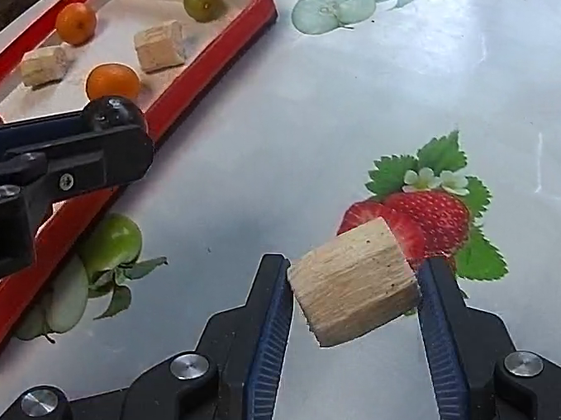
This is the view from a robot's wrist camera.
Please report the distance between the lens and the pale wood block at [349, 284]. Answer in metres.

Somewhere near 0.108 m.

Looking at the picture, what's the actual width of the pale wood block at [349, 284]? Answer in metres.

0.025 m wide.

